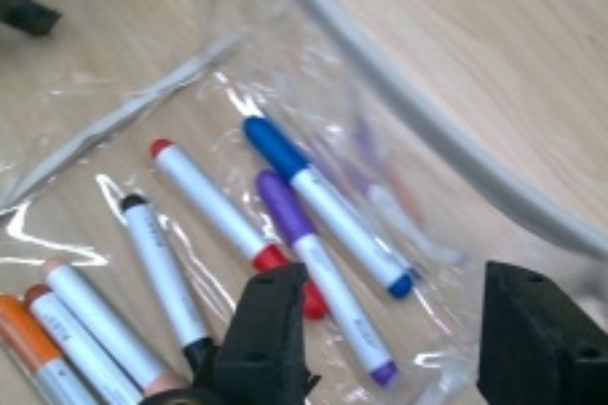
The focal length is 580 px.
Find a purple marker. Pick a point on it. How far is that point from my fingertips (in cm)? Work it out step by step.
Where the fingertips would meet: pixel (390, 302), depth ≈ 11.2 cm
Purple marker: pixel (295, 226), depth ≈ 31.5 cm
Forward = object depth - fingertip depth = 31.5 - 11.2 = 20.3 cm
Right of the fingertips ≈ -3.5 cm
Down from the fingertips ≈ -2.9 cm
Straight-line distance = sqrt(forward^2 + right^2 + down^2) = sqrt(20.3^2 + (-3.5)^2 + (-2.9)^2) = 20.8 cm
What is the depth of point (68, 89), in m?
0.346
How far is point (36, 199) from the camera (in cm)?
32.5
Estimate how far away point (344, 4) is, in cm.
37.4
